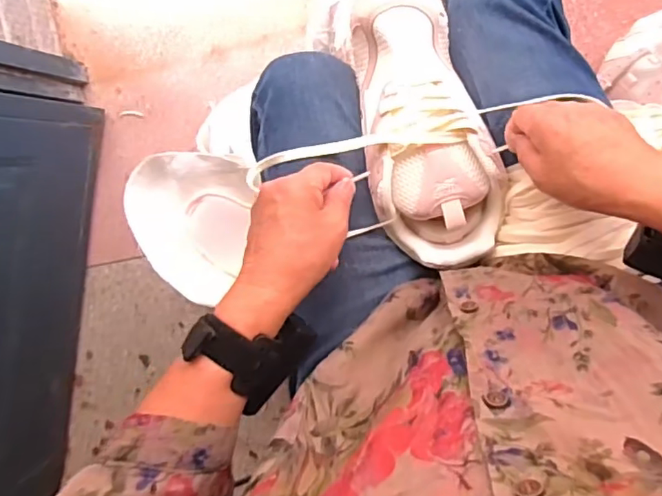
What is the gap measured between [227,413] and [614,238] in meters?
0.286

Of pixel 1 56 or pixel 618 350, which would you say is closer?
pixel 618 350

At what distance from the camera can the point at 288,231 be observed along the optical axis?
0.359 m

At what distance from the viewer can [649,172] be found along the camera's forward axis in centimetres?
30.1

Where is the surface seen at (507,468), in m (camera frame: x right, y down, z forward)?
(0.075, 0.090, 0.241)

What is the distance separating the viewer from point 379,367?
1.286 feet

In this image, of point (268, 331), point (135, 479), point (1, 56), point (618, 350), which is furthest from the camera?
point (1, 56)

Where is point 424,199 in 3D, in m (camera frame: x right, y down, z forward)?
(0.075, -0.041, 0.425)

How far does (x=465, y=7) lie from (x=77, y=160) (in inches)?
28.12

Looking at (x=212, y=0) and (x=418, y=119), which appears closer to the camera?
(x=418, y=119)

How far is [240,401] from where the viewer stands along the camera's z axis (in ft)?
1.139

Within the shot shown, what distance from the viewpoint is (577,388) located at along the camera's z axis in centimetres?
27.9

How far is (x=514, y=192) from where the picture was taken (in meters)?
0.426

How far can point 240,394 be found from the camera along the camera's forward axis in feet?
1.146

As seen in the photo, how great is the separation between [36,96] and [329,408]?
0.759 m

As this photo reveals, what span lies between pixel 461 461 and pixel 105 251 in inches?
34.81

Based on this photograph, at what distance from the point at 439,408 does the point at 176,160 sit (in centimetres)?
47.1

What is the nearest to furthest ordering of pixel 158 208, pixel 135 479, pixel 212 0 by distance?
pixel 135 479 < pixel 158 208 < pixel 212 0

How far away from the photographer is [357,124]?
45.2cm

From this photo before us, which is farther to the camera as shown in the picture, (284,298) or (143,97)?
(143,97)

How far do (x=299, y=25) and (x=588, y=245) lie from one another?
0.654 meters

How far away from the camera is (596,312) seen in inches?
12.35

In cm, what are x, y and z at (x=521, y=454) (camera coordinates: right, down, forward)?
(8.4, 8.7, 24.7)
